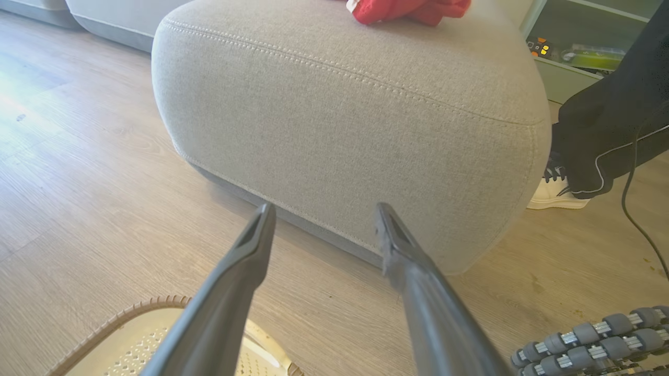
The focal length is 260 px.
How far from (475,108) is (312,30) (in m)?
0.20

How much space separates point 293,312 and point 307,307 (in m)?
0.02

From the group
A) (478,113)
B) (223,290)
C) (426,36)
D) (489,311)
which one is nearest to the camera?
(223,290)

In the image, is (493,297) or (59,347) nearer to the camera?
(59,347)

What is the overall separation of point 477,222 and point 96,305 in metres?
0.55

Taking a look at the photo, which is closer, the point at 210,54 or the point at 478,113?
the point at 478,113

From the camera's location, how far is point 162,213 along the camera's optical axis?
0.52 metres

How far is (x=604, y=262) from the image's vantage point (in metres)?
0.56

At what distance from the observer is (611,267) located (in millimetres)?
555

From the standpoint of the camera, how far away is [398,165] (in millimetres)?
274

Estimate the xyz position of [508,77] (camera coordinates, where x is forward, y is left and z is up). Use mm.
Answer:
(265, -185, 109)

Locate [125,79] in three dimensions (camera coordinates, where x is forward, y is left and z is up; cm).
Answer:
(89.9, 74.6, 36.7)

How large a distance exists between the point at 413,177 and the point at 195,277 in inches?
15.43

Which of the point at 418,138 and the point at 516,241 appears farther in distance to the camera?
the point at 516,241

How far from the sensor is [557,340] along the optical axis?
0.28 metres

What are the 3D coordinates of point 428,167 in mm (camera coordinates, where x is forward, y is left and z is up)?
(262, -97, 14)

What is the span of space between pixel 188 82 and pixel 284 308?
1.210 feet

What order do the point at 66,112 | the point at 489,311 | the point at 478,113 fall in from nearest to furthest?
the point at 478,113
the point at 489,311
the point at 66,112

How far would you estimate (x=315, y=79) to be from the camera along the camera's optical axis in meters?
0.28

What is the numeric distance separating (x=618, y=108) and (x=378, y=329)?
64.8 cm

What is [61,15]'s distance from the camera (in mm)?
1087

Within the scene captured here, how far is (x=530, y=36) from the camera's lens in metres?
1.24

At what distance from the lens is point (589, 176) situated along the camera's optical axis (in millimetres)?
585
